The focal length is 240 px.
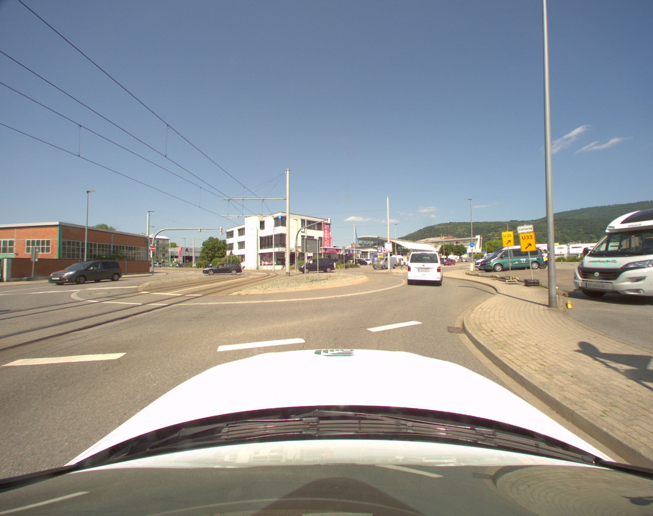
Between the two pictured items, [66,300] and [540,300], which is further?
[66,300]

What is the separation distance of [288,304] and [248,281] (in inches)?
477

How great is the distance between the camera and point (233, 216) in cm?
2263

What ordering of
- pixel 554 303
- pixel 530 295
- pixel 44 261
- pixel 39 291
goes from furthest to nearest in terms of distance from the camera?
1. pixel 44 261
2. pixel 39 291
3. pixel 530 295
4. pixel 554 303

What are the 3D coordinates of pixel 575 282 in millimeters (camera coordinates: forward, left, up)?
(7758, -7745, -814)

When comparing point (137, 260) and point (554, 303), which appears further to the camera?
point (137, 260)

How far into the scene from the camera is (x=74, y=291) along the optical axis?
13555 millimetres

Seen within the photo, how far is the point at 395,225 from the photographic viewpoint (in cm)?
5331

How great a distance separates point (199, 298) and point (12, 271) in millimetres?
23179

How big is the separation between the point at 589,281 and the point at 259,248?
51.7 meters

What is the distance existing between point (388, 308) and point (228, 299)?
19.9 ft

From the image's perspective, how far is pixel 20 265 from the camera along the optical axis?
20812 mm

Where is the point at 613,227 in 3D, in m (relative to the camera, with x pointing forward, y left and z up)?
(7.75, -8.95, 0.90)

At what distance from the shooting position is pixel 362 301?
29.2ft

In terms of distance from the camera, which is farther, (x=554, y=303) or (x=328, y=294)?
(x=328, y=294)

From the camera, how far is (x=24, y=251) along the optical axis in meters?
25.4

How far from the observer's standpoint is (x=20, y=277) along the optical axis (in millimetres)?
20837

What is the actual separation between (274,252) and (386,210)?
2298cm

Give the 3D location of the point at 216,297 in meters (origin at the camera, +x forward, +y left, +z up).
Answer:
(10.54, 4.96, -1.73)

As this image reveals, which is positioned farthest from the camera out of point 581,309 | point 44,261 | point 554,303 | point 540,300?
point 44,261

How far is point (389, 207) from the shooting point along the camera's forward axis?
31.0 metres

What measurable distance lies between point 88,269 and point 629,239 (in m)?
30.4

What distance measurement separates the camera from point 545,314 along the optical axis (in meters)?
5.74
